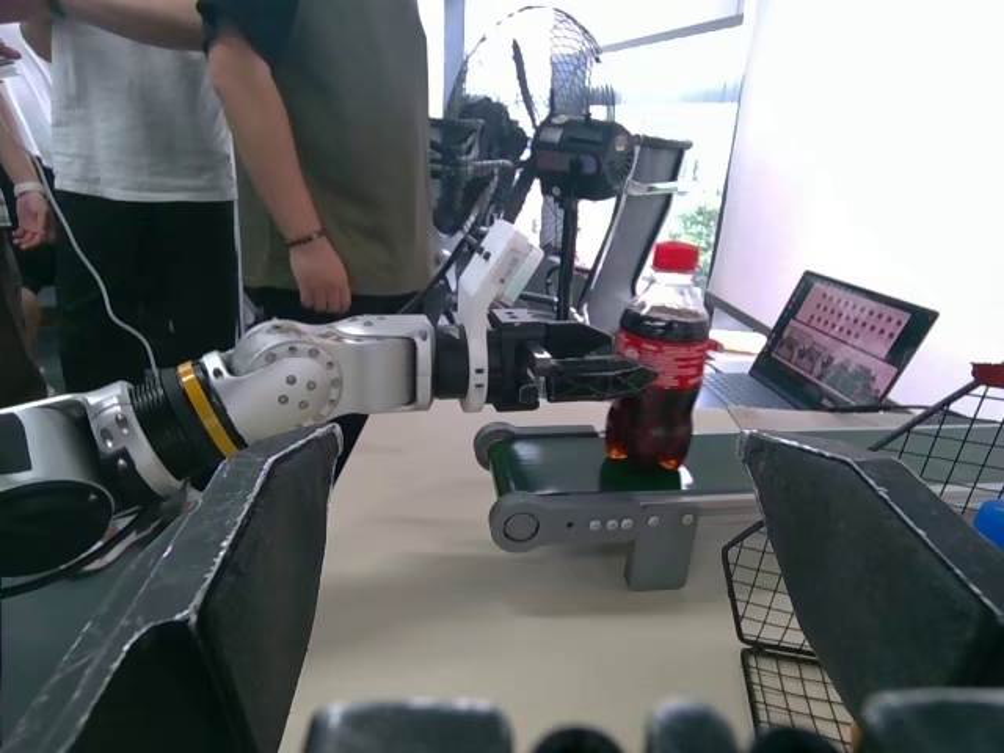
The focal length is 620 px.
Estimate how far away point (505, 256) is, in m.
0.370
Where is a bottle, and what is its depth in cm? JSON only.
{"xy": [664, 333], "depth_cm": 38.9}
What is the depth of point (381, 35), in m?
0.902
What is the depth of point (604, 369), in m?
0.388
